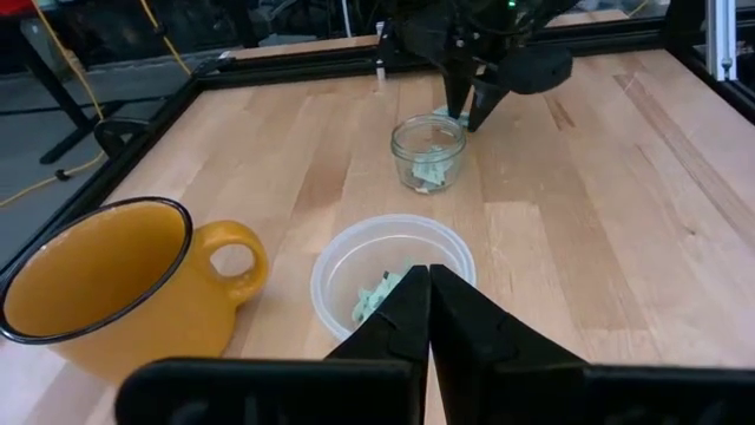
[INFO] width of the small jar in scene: 6.3 centimetres.
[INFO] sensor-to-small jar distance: 38.4 centimetres.
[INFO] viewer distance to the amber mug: 28.2 centimetres.
